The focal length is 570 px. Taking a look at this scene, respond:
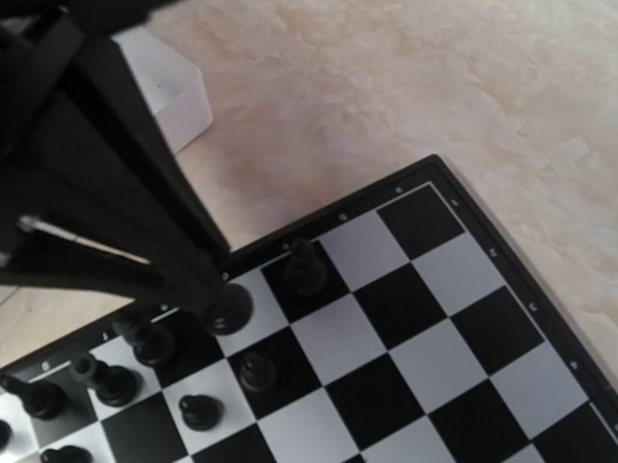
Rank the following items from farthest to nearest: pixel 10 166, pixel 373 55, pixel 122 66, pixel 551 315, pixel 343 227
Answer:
pixel 373 55
pixel 343 227
pixel 551 315
pixel 122 66
pixel 10 166

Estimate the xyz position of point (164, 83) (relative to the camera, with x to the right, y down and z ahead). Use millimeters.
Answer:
(-91, -93, 347)

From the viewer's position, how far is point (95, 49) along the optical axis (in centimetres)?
13.9

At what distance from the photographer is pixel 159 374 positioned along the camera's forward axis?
244 mm

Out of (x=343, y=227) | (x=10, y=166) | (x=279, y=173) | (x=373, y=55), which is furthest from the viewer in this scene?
(x=373, y=55)

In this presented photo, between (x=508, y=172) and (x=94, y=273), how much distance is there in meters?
0.226

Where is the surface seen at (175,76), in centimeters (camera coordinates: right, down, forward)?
(-8.1, -9.4, 33.5)

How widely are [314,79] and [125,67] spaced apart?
20.6 cm

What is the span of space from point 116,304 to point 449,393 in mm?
166

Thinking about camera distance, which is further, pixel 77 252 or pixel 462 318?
pixel 462 318

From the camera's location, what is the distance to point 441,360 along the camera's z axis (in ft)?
0.784

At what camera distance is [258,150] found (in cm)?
32.0

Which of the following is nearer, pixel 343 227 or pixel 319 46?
pixel 343 227

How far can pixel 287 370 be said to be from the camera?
242 mm

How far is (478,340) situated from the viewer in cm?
24.2

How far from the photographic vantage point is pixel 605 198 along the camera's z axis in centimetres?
28.9

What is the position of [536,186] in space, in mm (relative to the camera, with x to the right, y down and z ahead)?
(123, -24, 296)

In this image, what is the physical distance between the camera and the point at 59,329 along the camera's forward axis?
0.903 ft

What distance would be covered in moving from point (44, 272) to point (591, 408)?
0.715ft

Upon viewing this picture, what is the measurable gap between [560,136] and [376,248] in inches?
5.34

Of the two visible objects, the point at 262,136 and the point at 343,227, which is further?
the point at 262,136

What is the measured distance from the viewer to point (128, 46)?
358mm

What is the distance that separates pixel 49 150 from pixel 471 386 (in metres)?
0.190
